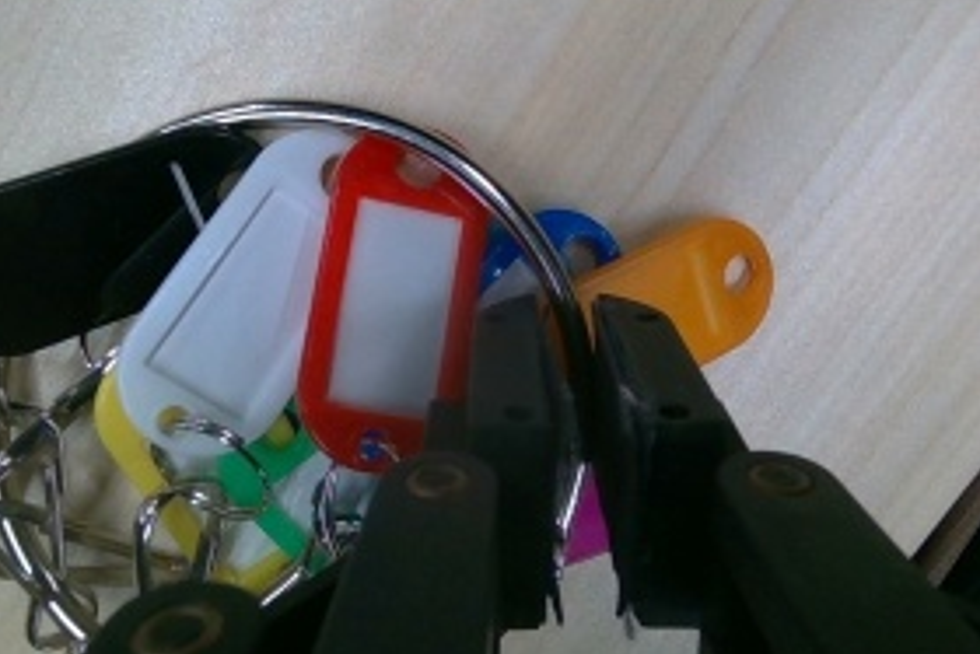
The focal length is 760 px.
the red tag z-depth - 8.6 centimeters
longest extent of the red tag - 3.7 centimeters
